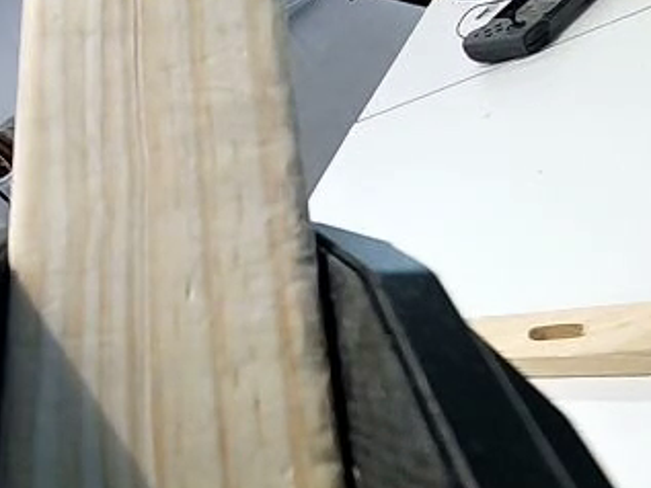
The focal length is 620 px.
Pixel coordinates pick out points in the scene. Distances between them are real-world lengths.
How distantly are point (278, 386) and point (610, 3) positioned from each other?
70.2 centimetres

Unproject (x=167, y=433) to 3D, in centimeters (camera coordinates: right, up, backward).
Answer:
(-1.9, -2.3, -7.2)

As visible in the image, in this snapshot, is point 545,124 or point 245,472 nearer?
point 245,472

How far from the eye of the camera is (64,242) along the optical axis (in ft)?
0.263

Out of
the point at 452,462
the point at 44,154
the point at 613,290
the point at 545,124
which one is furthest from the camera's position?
the point at 545,124

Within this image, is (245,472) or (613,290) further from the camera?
(613,290)

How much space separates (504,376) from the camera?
0.068m

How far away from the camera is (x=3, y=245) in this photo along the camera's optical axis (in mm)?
82

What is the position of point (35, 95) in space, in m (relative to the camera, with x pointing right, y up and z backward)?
(-0.044, 0.023, -0.088)

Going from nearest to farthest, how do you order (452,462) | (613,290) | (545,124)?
1. (452,462)
2. (613,290)
3. (545,124)

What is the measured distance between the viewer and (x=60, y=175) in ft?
0.275

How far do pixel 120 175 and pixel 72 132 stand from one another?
0.035ft

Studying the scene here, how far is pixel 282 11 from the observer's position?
0.100 metres

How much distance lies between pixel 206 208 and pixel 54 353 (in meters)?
0.028

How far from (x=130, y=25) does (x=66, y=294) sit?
45 millimetres

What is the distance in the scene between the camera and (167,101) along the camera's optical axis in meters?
0.091

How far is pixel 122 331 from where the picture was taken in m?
0.076

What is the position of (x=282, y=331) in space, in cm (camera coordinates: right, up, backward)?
(-0.6, -1.1, -8.0)

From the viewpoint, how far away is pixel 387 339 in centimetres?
7.1

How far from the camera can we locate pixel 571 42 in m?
0.649

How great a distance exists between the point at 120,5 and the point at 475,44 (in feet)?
2.244

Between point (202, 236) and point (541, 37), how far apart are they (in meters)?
0.665
